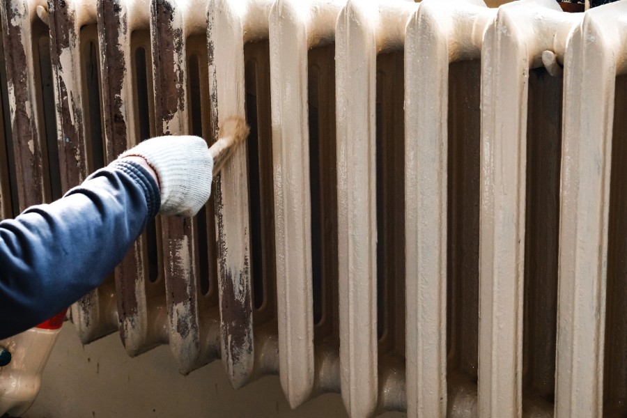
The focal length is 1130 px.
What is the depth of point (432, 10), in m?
1.443
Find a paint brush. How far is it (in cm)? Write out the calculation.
Location: (228, 141)
Edges: (213, 175), (241, 118)
Size in the image = sqrt((241 - 213)**2 + (175 - 118)**2) = 64 px
True size ~ 9.0 cm
Depth = focal length * true size / size in the image = 1130 * 9.0 / 64 = 158.9 cm
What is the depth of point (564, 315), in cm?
142.6
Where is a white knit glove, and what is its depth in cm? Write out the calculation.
Location: (178, 171)
Edges: (158, 136), (200, 209)
Size in the image = sqrt((200 - 158)**2 + (209 - 136)**2) = 84 px
True size ~ 10.7 cm
Depth = focal length * true size / size in the image = 1130 * 10.7 / 84 = 143.9 cm
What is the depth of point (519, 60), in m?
1.392
